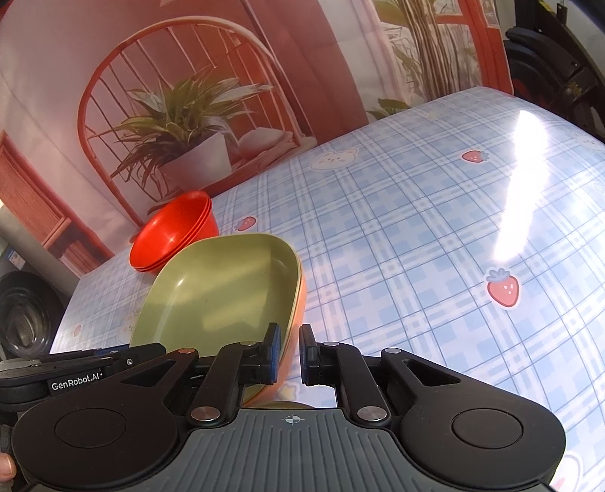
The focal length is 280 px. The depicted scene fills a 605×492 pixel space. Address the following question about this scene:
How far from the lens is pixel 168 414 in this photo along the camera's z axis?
2.09 inches

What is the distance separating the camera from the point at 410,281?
189mm

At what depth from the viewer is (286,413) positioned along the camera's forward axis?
0.191ft

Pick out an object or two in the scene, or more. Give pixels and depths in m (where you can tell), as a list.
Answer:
- green plate [223,295]: 0.212 m
- table [416,246]: 0.204 m
- red bowls [174,235]

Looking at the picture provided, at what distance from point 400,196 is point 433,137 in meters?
0.115

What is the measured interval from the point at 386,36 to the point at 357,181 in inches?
13.22

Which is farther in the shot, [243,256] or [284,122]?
[284,122]

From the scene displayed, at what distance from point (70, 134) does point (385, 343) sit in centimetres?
61.8

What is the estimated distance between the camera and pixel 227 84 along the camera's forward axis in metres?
0.401

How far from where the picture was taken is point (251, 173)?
52.6cm

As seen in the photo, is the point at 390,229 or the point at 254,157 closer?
the point at 390,229

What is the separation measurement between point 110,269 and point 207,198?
0.303 meters

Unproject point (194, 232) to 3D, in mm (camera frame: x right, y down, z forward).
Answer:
(-93, -31, 262)

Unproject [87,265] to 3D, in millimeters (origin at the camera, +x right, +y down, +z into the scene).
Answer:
(-533, 4, 606)

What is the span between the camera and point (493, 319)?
142mm

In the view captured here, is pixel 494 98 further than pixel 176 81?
No

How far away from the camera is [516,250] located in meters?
0.158

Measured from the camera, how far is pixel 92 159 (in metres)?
0.436
